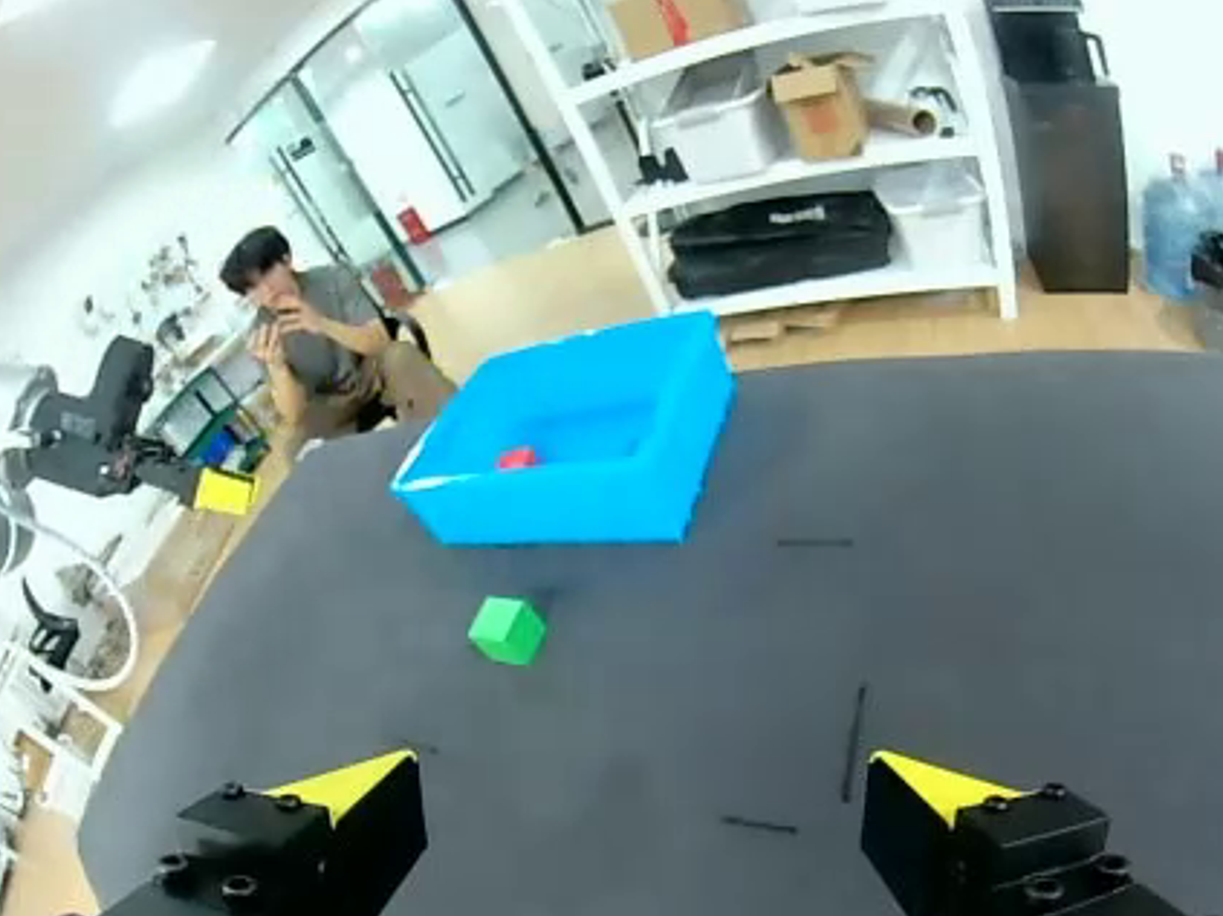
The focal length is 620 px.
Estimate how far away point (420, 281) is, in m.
3.908
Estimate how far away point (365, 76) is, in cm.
270.2
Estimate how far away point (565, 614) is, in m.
0.386
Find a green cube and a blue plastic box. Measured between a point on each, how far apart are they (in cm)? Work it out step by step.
Green cube: pixel (507, 631), depth ≈ 35.5 cm
Blue plastic box: pixel (623, 405), depth ≈ 50.7 cm
Offset across the image ≈ 18.0 cm
Depth offset = 50.7 − 35.5 = 15.2 cm
Distance = √(offset across the image² + depth offset²) = √(18.0² + 15.2²) = 23.6 cm
